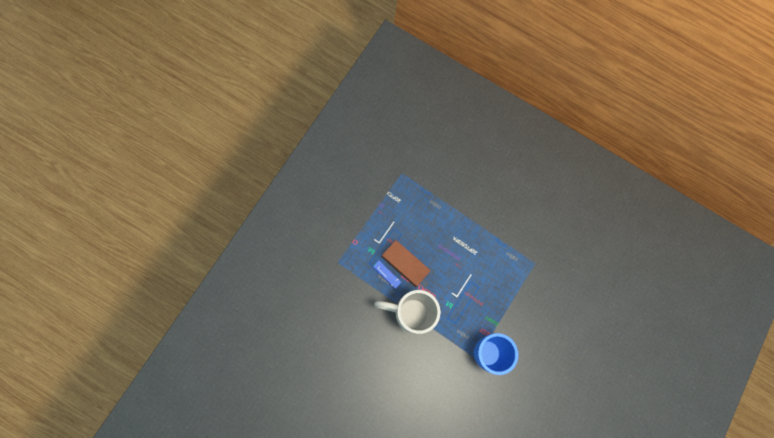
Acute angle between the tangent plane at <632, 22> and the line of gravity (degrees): 0
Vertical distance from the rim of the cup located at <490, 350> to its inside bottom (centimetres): 7
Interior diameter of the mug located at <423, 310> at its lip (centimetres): 7
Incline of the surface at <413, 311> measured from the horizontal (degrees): 0
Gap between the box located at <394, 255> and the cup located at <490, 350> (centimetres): 15
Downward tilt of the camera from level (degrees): 77
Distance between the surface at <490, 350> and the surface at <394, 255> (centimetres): 26
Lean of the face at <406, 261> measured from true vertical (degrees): 90
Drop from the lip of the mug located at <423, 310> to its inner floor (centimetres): 9
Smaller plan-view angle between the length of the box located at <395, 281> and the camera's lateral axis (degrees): 44
